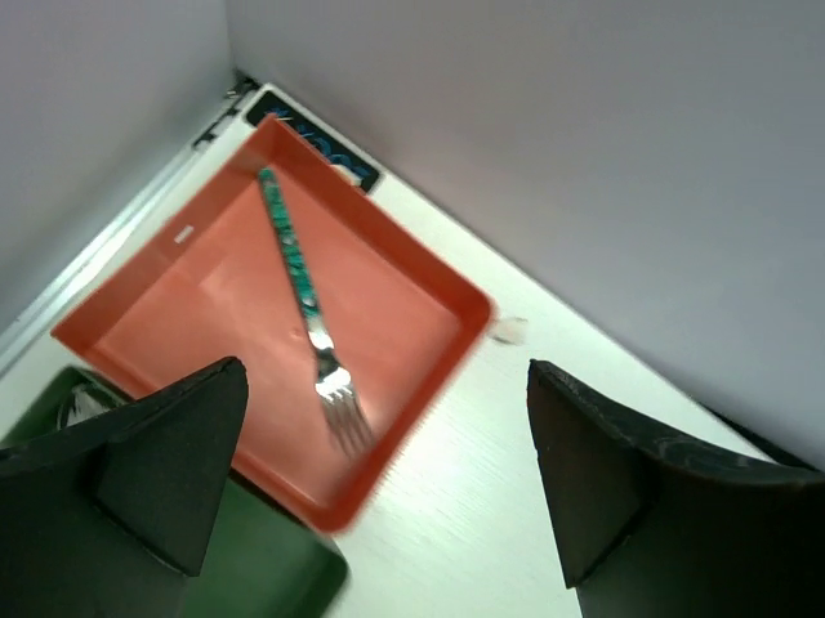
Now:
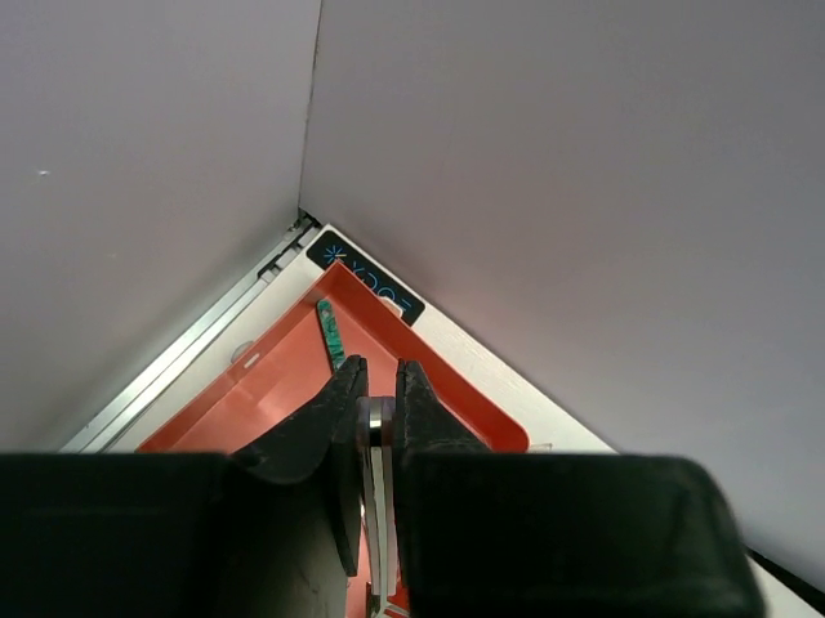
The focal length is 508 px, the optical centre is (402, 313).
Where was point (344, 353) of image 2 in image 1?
[293, 227]
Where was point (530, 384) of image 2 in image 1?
[501, 256]
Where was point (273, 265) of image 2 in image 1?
[209, 135]
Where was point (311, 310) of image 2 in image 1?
[252, 181]
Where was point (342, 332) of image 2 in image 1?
[289, 204]
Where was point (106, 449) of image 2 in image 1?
[34, 342]
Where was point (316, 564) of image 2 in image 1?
on the gripper
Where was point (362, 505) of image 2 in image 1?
moved
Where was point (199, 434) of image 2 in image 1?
[136, 320]
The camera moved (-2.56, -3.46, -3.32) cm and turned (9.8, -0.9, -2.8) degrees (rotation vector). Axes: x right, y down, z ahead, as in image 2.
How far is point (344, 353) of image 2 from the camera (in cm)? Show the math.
Same point in image 1: (293, 227)
Lens distortion: small
With the camera's turn undone = (293, 227) rotated by (-9.8, 0.9, 2.8) degrees = (305, 310)
Shift in y = 310 - 353 = -43 px
Pixels from centre = 310 - 313 = -3 px
Depth = (focal length * move down - pixels from centre * move ahead) / shift = (508 * (-3.46) - (-3) * (-3.32)) / (-43) = (-1757.68 - 9.96) / (-43) = -1767.64 / (-43) = 41.1 cm
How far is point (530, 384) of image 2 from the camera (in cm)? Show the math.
Same point in image 1: (501, 256)
Lens distortion: small
With the camera's turn undone = (501, 256) rotated by (-9.8, 0.9, 2.8) degrees = (509, 348)
Shift in y = 348 - 384 = -36 px
Pixels from centre = 348 - 313 = 35 px
Depth = (focal length * move down - pixels from centre * move ahead) / shift = (508 * (-3.46) - 35 * (-3.32)) / (-36) = (-1757.68 - (-116.2)) / (-36) = -1641.48 / (-36) = 45.6 cm
